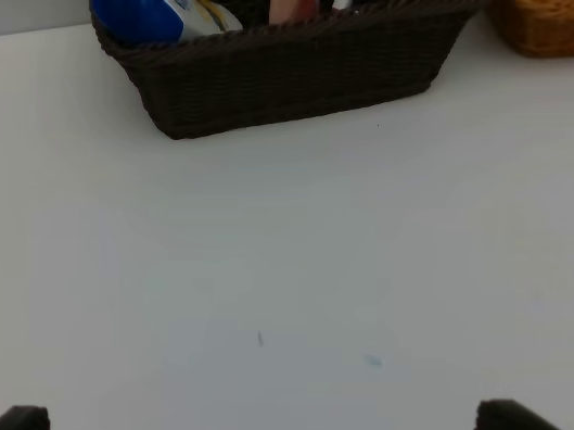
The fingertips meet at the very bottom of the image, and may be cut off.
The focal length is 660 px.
- Left or right of the claw is the brown basket at (366, 54)?
= right
- Say the depth of the brown basket at (366, 54). (in inches) Just the number.
= 19.5
- up or down in the picture so the gripper points at the brown basket at (366, 54)
= up
